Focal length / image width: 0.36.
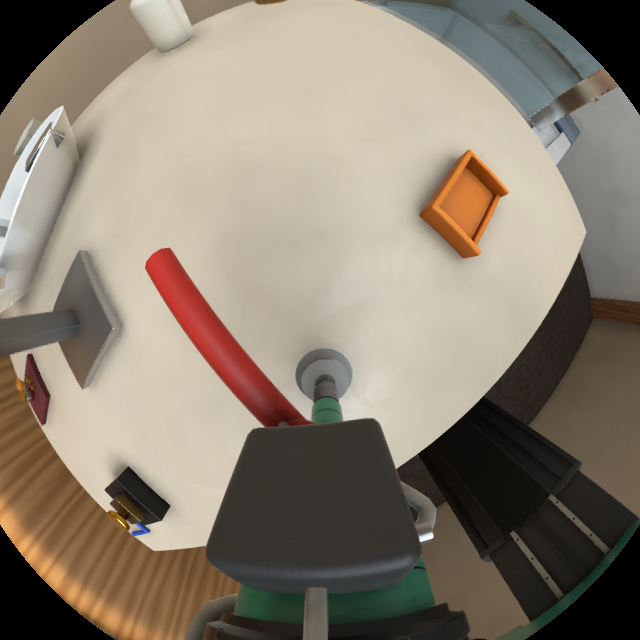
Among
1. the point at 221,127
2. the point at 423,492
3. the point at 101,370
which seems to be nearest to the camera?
the point at 221,127

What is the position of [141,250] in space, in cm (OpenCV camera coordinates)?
(-16.3, -6.3, 15.8)

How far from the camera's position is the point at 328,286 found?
16.8 cm

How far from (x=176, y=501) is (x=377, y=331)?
330 millimetres

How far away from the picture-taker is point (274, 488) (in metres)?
0.031

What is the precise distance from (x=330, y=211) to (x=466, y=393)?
20.6 centimetres

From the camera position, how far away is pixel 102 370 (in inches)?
6.65

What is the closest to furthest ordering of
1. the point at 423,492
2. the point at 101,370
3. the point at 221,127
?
the point at 221,127
the point at 101,370
the point at 423,492

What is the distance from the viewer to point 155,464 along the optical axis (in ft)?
0.604

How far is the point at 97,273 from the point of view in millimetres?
157

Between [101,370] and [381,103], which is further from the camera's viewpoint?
[101,370]

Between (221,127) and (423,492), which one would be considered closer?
(221,127)

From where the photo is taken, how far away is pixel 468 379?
0.182m

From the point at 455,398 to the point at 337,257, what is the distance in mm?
169

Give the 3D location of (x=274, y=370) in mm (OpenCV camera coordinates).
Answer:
(-36, 40, 174)

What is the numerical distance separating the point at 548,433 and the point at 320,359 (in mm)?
2111

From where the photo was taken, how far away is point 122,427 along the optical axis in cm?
17.8

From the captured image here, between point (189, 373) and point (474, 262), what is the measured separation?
0.270 meters

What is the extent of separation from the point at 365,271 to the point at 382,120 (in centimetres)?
15.3

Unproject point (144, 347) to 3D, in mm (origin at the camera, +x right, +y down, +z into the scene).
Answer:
(-163, 26, 168)

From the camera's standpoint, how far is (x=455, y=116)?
0.491ft

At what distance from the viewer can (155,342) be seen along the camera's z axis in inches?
6.61
